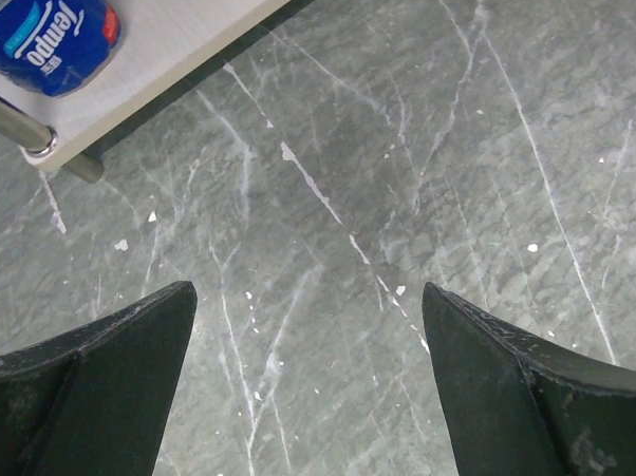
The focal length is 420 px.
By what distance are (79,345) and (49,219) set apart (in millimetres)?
396

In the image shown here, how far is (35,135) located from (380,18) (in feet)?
1.094

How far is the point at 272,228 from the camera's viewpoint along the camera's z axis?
0.371 m

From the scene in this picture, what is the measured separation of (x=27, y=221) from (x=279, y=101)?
0.278m

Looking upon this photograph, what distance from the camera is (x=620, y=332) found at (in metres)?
0.305

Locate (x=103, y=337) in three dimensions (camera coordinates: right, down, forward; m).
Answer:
(-0.045, 0.021, 0.087)

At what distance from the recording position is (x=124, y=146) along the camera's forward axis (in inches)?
16.51

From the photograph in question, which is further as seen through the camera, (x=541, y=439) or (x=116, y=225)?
(x=116, y=225)

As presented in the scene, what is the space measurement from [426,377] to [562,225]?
0.545 feet

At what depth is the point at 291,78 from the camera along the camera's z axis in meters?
0.411

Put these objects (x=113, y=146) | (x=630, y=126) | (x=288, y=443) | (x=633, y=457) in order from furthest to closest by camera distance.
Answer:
(x=113, y=146) > (x=630, y=126) > (x=288, y=443) > (x=633, y=457)

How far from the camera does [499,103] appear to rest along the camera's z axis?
37.0 cm

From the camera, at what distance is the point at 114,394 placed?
0.084 metres

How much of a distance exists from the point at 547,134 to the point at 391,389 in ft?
0.837

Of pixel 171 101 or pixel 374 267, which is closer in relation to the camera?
pixel 374 267

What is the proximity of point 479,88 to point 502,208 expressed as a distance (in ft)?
0.387

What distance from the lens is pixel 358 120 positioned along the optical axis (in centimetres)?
38.7

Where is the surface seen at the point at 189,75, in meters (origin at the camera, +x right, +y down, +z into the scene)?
(-0.133, -0.169, 0.431)

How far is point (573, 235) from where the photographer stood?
0.329 metres

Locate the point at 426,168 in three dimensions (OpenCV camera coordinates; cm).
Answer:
(9.6, -6.1, 36.4)

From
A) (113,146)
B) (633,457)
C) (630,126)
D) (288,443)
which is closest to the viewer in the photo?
(633,457)

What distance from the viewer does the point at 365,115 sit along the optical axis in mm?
387
